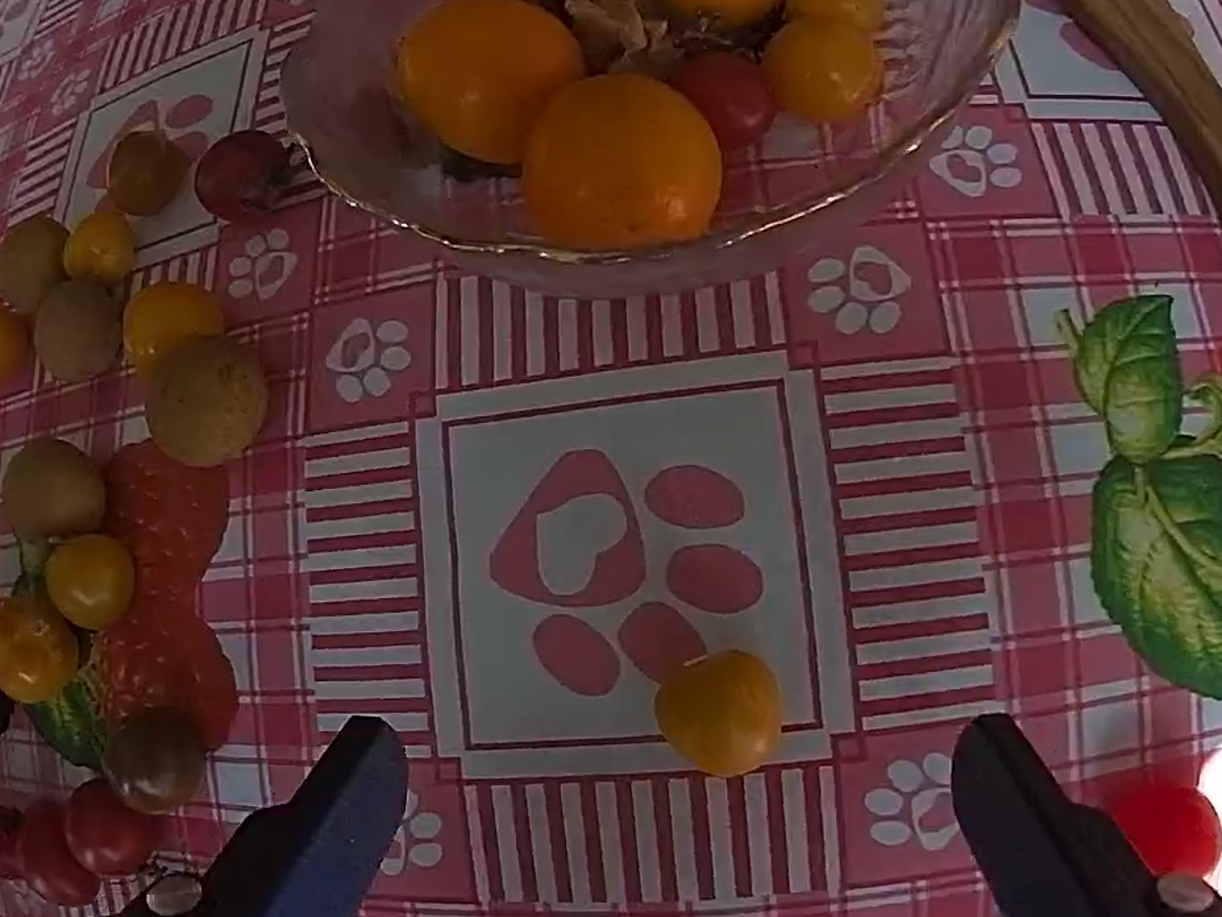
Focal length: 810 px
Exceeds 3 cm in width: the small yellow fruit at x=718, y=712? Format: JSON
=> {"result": false}
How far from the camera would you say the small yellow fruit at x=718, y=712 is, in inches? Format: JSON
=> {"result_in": 4.9}
